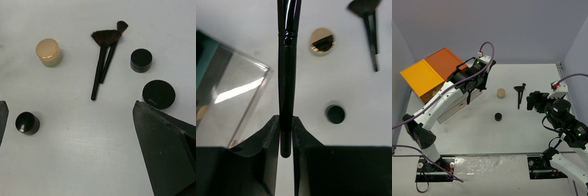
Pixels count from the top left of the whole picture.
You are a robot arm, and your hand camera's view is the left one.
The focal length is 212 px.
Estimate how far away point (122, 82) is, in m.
0.468
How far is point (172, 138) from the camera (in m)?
0.091
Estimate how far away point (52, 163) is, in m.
0.427
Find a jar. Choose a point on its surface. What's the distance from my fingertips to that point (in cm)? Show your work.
Where the fingertips would meet: at (68, 105), depth ≈ 14.9 cm
Jar: at (48, 50), depth ≈ 49.5 cm
Forward = object depth − fingertip depth = 49.5 − 14.9 = 34.6 cm
Right of the fingertips ≈ -4.8 cm
Down from the fingertips ≈ -8.1 cm
Distance = √(forward² + right² + down²) = √(34.6² + (-4.8)² + (-8.1)²) = 35.9 cm
